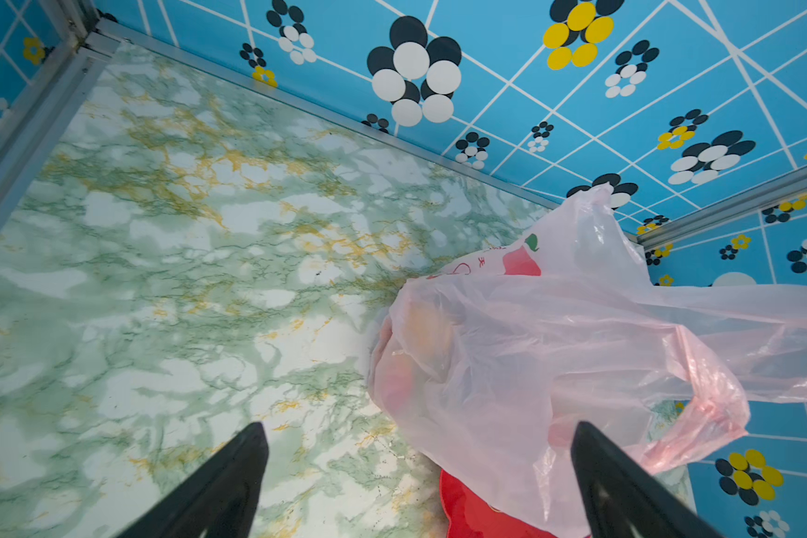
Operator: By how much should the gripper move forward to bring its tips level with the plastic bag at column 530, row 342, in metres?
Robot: About 0.125 m, forward only.
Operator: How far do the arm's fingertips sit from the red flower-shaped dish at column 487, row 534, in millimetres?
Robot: About 448 mm.
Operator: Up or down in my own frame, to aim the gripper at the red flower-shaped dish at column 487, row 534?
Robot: Move the gripper down.
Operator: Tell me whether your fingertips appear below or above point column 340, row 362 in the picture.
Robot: The fingertips appear below point column 340, row 362 in the picture.
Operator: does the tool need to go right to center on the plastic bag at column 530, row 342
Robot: Yes.
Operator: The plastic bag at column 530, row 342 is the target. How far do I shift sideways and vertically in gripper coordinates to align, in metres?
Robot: Move the gripper 0.090 m to the right and 0.071 m down.
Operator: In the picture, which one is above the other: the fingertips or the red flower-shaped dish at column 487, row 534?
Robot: In the picture, the fingertips are above the red flower-shaped dish at column 487, row 534.
